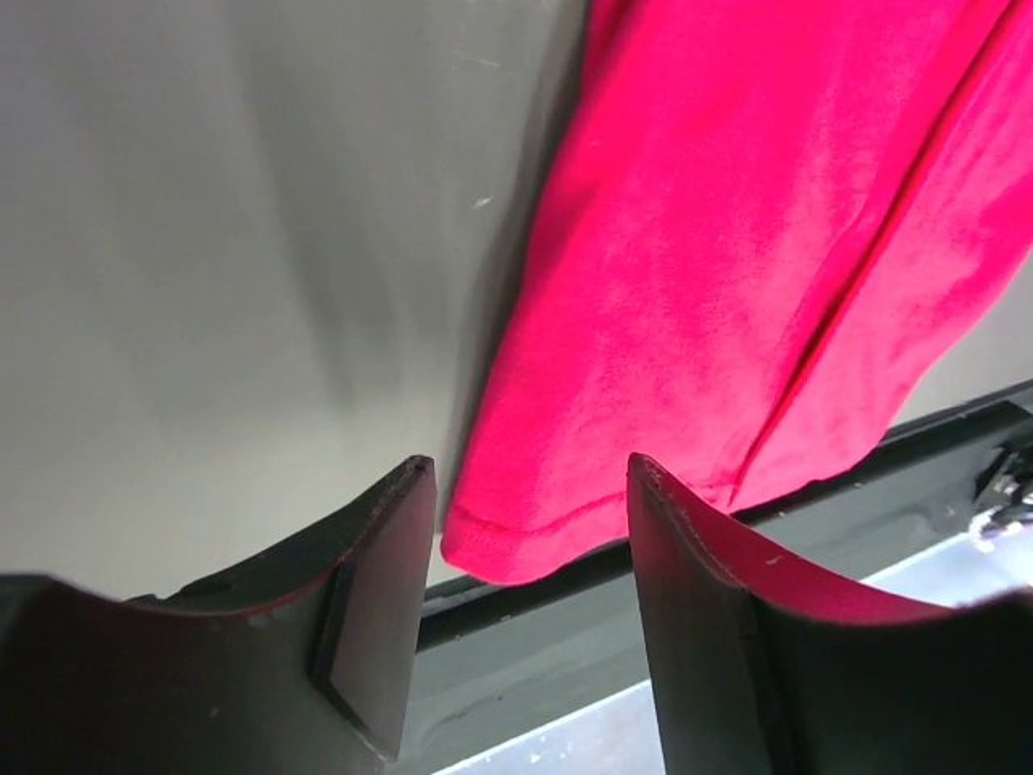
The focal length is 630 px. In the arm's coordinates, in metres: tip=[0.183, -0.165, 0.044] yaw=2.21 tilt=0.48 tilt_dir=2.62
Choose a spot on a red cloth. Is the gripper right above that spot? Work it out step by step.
Red cloth: at (786, 205)
Where the gripper would land: (480, 395)
Gap right in the image ~ 0.092 m
Gap up in the image ~ 0.037 m
Image right, in the arm's axes = (cos(yaw), sin(yaw)) = (cos(2.21), sin(2.21)) = (-0.597, 0.803)
Image up, in the arm's axes = (-sin(yaw), cos(yaw)) = (-0.803, -0.597)
Move = gap right * image right + gap up * image up = 0.092 * (-0.597, 0.803) + 0.037 * (-0.803, -0.597) = (-0.085, 0.052) m
Goal = tip + move = (0.183, -0.165) + (-0.085, 0.052) = (0.098, -0.113) m
Distance to move = sqrt((-0.085)**2 + 0.052**2) = 0.100 m
Lined up (within 0.02 m)? 0.100 >= 0.02, so no
